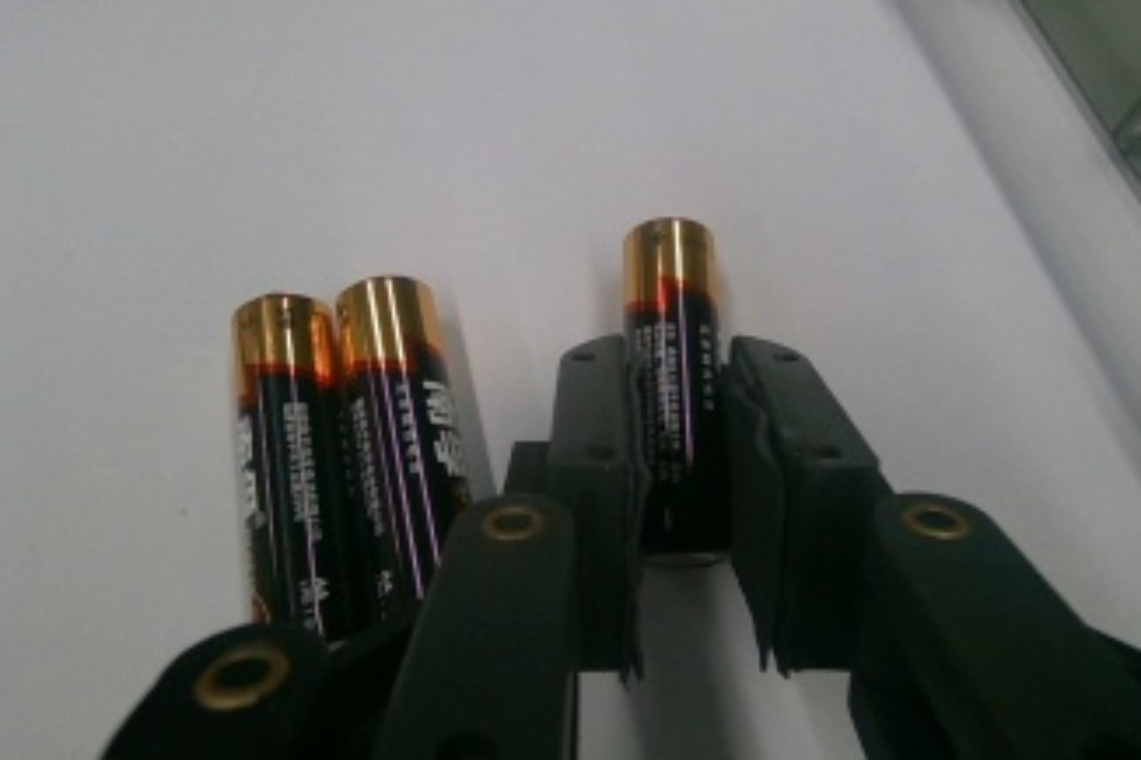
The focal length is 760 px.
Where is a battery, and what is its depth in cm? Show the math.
Pixel: (407, 474)
Endpoints: (352, 453), (455, 433)
Apparent size = sqrt((455 - 352)^2 + (453 - 433)^2) = 105 px
True size: about 1.4 cm
Depth = focal length * true size / apparent size = 760 * 1.4 / 105 = 10.1 cm
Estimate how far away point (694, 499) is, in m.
0.086
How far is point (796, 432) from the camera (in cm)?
7.4
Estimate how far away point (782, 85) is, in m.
0.142
